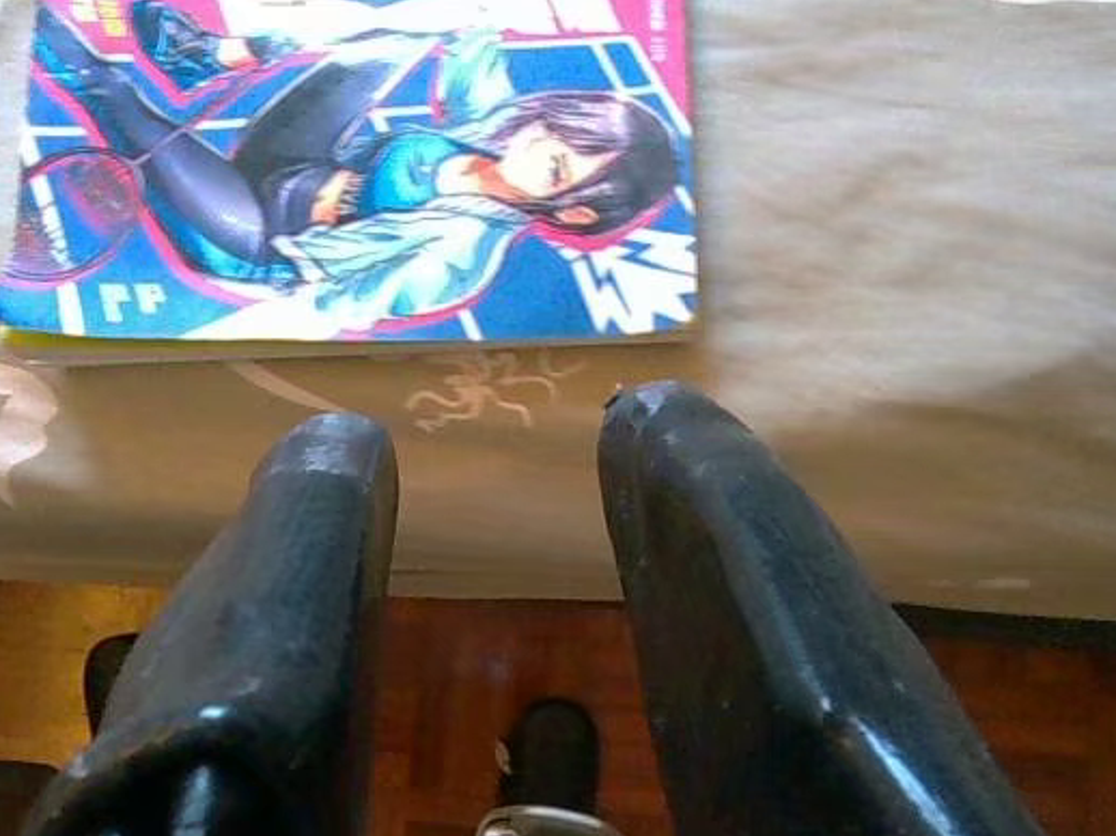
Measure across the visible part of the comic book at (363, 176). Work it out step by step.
Real size ≈ 20.8 cm
Edge pixels: (22, 176), (692, 176)
Size in the image = 692 - 22 = 670 px
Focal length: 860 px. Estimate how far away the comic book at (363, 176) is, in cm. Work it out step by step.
Distance from the camera = focal length × real size / size in the image = 860 × 20.8 / 670 = 26.7 cm
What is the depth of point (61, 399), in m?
0.291
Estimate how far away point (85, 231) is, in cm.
26.5
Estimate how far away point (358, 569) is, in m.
0.066
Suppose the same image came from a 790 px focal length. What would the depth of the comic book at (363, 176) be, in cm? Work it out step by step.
Distance from the camera = focal length × real size / size in the image = 790 × 20.8 / 670 = 24.5 cm
